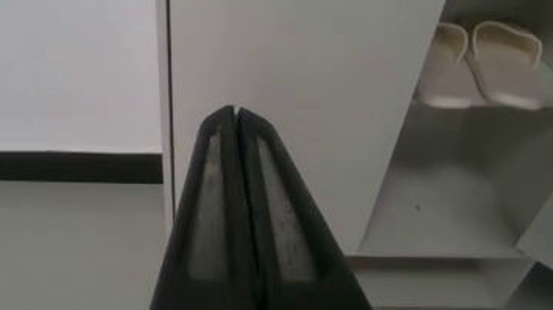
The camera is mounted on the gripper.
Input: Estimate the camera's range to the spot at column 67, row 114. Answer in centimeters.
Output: Roughly 83.2 centimeters.
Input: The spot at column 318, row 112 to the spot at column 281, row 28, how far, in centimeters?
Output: Around 10.8 centimeters, point to point.
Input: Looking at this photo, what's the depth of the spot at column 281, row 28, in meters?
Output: Looks like 0.467 meters.
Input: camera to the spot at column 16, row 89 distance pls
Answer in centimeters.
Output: Maybe 78.8 centimeters.
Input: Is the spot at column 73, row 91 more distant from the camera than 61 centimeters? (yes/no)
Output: Yes.
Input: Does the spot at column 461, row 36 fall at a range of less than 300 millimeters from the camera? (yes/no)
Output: No.
